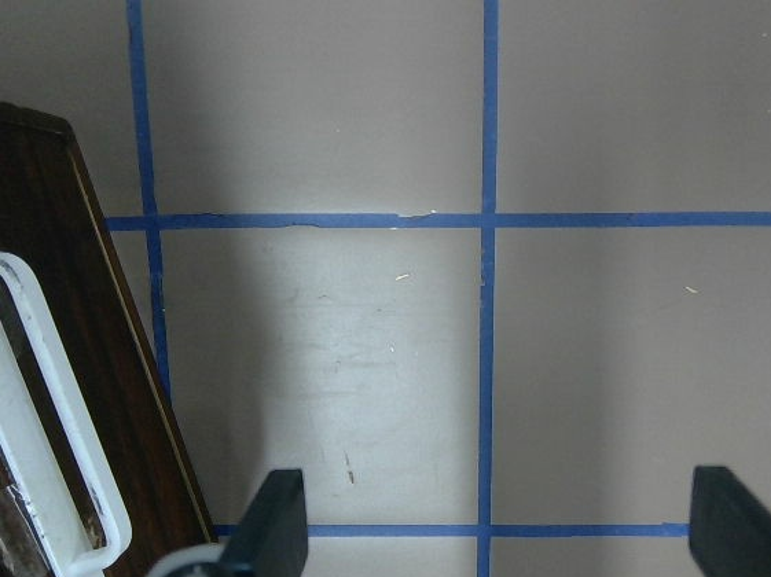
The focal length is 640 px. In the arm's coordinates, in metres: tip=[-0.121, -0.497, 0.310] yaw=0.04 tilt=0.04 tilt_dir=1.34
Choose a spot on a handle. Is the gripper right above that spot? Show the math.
Handle: at (77, 563)
Going straight down, the gripper lands at: (471, 311)
Gap right in the picture ≈ -0.204 m
Gap up in the picture ≈ -0.104 m
Picture right, in the arm's axes = (cos(yaw), sin(yaw)) = (cos(0.04), sin(0.04)) = (0.999, 0.040)
Picture up, in the arm's axes = (-sin(yaw), cos(yaw)) = (-0.040, 0.999)
Move = gap right · picture right + gap up · picture up = -0.204 · (0.999, 0.040) + (-0.104) · (-0.040, 0.999) = (-0.200, -0.112) m
New position = tip + move = (-0.121, -0.497) + (-0.200, -0.112) = (-0.321, -0.609) m
Length of the move = √((-0.200)² + (-0.112)²) = 0.229 m
Lined up (within 0.02 m)? 0.229 ≥ 0.02, so no
